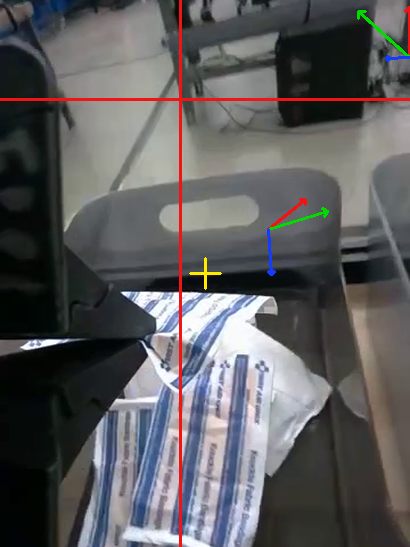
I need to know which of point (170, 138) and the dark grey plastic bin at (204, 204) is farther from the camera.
Point (170, 138).

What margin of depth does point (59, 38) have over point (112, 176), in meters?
Approx. 2.4m.

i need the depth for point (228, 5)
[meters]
Approx. 2.6m.

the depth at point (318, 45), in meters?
Approx. 2.0m.

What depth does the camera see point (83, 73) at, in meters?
Approx. 4.3m.

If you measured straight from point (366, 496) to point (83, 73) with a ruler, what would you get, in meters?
Approx. 5.0m.

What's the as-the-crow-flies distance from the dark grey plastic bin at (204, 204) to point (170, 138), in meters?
Approx. 2.7m.

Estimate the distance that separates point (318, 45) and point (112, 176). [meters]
Approx. 1.4m.

